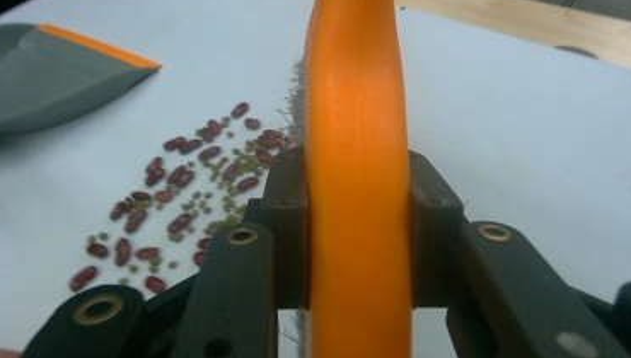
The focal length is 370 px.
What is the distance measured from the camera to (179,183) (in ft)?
0.83

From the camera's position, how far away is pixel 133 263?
22.1cm

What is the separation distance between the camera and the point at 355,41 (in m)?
0.07

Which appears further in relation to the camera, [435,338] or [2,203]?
[2,203]

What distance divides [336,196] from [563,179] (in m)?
0.22

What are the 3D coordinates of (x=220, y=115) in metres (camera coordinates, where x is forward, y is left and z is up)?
(0.292, 0.074, 0.050)

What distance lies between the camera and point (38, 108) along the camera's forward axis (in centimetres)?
27.4

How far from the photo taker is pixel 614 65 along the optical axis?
282 mm

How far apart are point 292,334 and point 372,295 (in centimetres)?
13.1

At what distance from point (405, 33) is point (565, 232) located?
0.21 metres

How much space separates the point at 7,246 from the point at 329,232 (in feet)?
0.86

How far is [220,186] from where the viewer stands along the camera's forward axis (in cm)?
24.7

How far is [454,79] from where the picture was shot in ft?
0.95

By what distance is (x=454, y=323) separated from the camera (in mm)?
75

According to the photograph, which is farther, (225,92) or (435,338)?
(225,92)

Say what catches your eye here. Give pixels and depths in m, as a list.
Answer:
- handle (358, 190): 0.070 m

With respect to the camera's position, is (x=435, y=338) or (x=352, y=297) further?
(x=435, y=338)

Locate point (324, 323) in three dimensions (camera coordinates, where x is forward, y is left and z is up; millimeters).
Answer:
(72, -2, -28)
